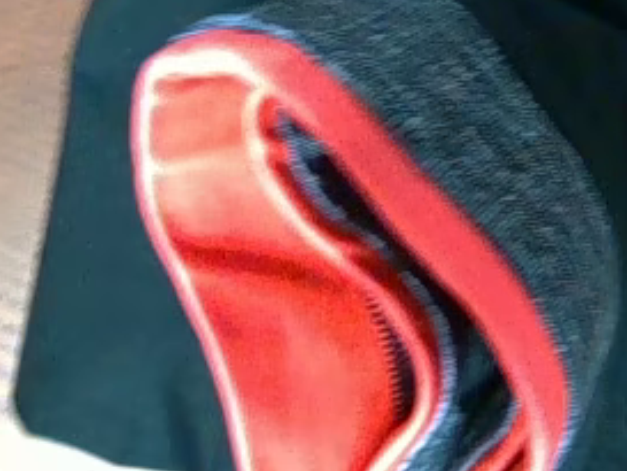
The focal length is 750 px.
i need the depth for the point at (492,276)
[A] 327 millimetres
[B] 202 millimetres
[C] 125 millimetres
C
Estimate the camera's range to the point at (56,109).
[A] 236 millimetres
[B] 1333 millimetres
[C] 420 millimetres
[D] 748 millimetres
A
Find which of the point at (244,210) and the point at (189,426) lies farther from the camera.
[A] the point at (244,210)
[B] the point at (189,426)
B
Identify whichever of the point at (366,327) and the point at (21,469) lies farther from the camera.
[A] the point at (21,469)
[B] the point at (366,327)
A
